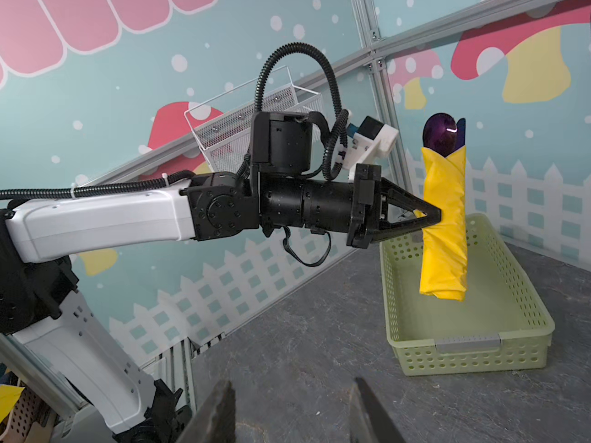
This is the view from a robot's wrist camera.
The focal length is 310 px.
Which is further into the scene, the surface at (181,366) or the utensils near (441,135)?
The surface at (181,366), by depth.
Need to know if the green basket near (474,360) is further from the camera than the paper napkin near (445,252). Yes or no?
yes
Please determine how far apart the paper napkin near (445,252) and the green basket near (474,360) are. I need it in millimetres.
Estimated: 212 mm.
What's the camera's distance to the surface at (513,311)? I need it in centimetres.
Roughly 51.1 cm from the viewpoint.
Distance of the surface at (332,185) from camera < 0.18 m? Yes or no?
no
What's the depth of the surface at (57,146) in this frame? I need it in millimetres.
It's 594 mm away.
